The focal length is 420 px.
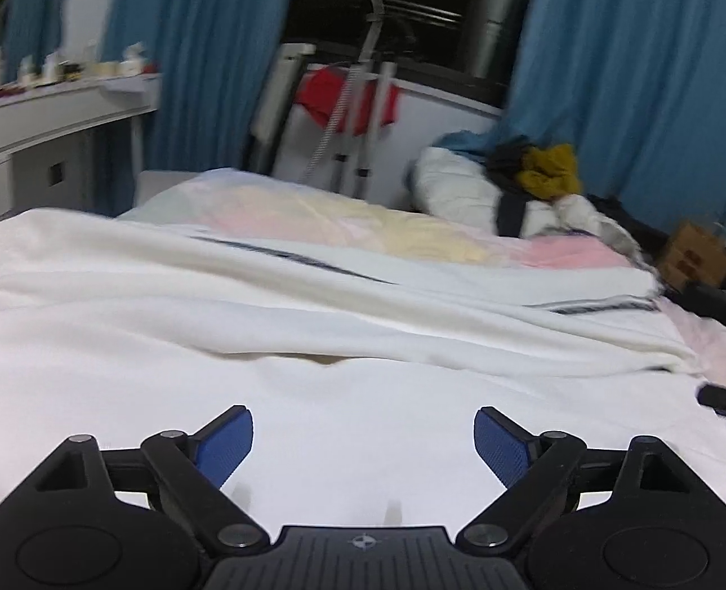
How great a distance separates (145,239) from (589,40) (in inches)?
70.15

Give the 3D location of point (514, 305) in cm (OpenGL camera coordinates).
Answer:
(22.1, -1.4, -58.9)

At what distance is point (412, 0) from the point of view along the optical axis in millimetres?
1531

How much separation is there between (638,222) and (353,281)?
1737mm

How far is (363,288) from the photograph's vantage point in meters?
0.477

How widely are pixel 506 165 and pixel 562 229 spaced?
0.321m

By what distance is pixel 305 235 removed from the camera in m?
0.582

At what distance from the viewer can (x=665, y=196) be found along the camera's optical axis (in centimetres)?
156.6

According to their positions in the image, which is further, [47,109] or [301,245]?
[47,109]

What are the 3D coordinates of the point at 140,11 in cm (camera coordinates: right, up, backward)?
(-103.8, 133.8, -143.0)

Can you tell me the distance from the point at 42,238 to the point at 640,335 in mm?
799

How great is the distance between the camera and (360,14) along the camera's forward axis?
1.580 meters

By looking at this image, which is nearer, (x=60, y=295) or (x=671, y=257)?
(x=60, y=295)

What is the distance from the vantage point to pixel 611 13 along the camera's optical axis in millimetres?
1244

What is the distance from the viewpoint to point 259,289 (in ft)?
1.491

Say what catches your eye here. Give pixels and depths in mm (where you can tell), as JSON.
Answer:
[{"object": "desk", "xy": [22, 122]}, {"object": "garment", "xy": [260, 324], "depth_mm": 355}, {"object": "drying rack", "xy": [360, 105], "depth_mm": 1520}]

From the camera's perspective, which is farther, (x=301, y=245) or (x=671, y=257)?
(x=671, y=257)

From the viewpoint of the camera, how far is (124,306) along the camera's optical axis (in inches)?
12.52
